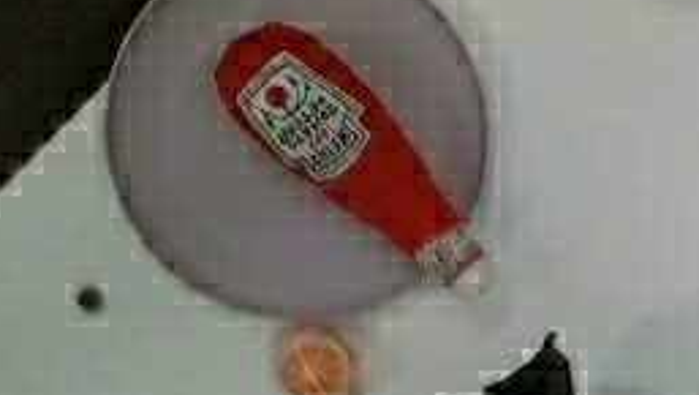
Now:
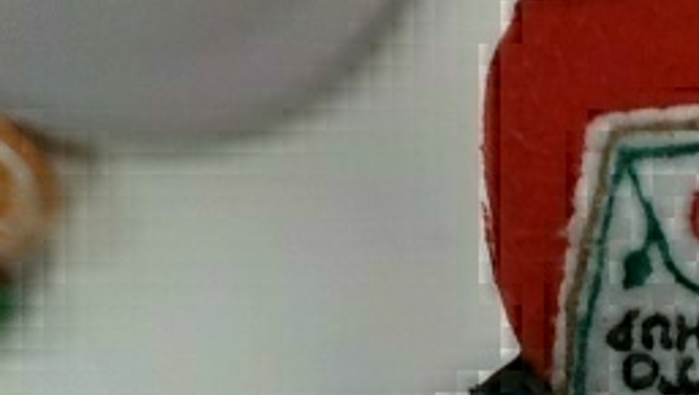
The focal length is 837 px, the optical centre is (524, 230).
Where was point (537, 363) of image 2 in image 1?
moved
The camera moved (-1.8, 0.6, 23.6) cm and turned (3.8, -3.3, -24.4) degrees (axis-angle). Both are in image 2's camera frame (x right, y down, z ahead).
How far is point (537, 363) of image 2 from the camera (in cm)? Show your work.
Match in image 1: it moved, so can't triangulate
Estimated depth ≈ 14.4 cm
